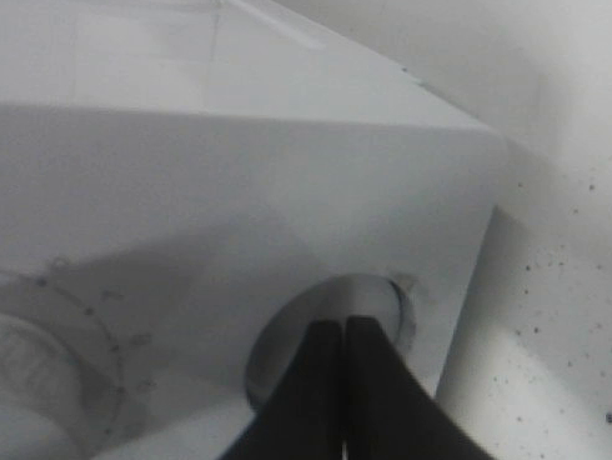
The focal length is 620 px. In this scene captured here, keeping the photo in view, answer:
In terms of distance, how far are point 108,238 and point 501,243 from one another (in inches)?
3.55

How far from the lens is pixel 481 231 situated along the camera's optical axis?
11.6cm

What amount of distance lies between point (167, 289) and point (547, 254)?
79 millimetres

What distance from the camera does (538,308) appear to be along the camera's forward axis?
0.131 meters

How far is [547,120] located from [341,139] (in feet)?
0.183

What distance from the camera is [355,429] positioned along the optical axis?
3.35 inches

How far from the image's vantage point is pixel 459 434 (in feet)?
0.260

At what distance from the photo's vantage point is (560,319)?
0.126 metres

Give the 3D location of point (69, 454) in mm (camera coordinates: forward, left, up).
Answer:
(82, 30, -28)

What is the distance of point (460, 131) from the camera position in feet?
0.348

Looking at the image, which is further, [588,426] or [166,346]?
[588,426]

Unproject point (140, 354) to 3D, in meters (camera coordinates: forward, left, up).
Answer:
(0.098, 0.025, -0.019)

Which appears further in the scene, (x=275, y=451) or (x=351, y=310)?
(x=351, y=310)

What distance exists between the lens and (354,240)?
106mm

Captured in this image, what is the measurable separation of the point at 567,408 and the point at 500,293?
28mm

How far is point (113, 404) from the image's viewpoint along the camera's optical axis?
100mm

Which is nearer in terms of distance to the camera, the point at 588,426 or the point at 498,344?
the point at 588,426

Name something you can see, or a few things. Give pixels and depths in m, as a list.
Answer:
- round button (352, 298): 0.112 m
